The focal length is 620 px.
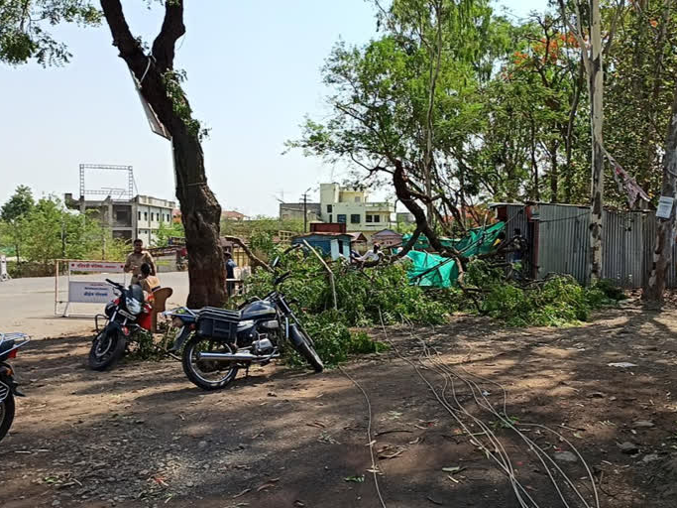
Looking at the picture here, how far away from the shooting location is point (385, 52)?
2588 cm

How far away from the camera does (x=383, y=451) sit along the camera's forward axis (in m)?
4.55

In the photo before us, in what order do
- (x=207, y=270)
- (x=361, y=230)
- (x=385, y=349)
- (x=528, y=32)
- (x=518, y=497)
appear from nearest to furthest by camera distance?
(x=518, y=497) → (x=385, y=349) → (x=207, y=270) → (x=528, y=32) → (x=361, y=230)

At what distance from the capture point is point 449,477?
13.2 ft

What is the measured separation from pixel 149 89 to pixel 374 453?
8449 mm

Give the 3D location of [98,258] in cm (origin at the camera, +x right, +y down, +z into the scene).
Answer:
(-1515, 28, 3958)

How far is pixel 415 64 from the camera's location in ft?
84.4

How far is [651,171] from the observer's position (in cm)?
1704

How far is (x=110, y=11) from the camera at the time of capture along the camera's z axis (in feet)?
35.3

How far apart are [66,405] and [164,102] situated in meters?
6.32

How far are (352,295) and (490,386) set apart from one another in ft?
17.1

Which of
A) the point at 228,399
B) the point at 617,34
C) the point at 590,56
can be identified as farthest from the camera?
the point at 617,34

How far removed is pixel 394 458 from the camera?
4409 mm

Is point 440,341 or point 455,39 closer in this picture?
point 440,341

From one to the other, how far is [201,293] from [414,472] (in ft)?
23.5

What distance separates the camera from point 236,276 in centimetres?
1983

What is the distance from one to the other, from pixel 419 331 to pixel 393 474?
6486 mm

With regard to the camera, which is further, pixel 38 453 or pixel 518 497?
pixel 38 453

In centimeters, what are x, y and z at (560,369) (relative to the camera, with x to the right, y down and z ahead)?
(253, 131, 706)

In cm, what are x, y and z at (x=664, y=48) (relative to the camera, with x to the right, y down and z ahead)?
(843, -531, 1600)

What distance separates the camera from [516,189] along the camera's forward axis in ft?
87.9

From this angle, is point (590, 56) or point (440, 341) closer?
point (440, 341)

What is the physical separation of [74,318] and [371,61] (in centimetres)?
1734
